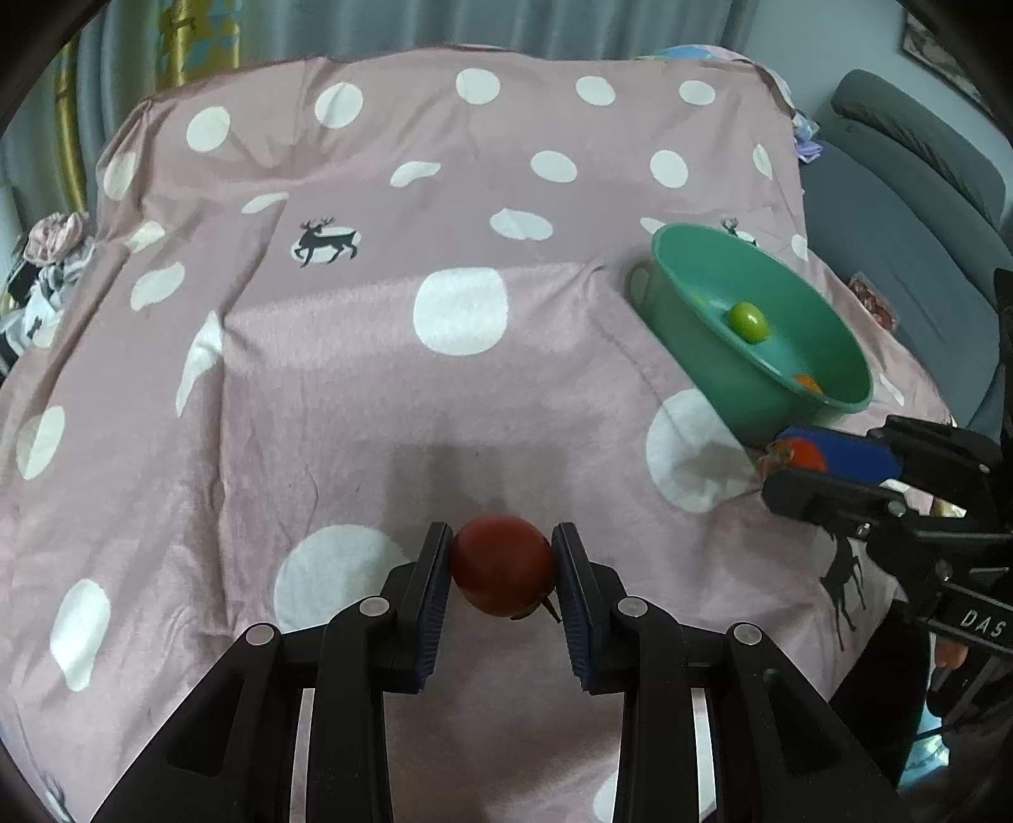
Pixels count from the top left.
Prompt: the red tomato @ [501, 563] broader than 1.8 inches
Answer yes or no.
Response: no

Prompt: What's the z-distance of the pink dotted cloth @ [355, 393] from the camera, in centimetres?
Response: 21.8 centimetres

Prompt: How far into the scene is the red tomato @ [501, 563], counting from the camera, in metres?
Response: 0.101 metres

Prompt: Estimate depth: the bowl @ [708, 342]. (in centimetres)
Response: 19.6 centimetres

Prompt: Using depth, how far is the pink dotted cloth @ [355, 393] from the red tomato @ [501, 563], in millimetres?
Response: 157 millimetres

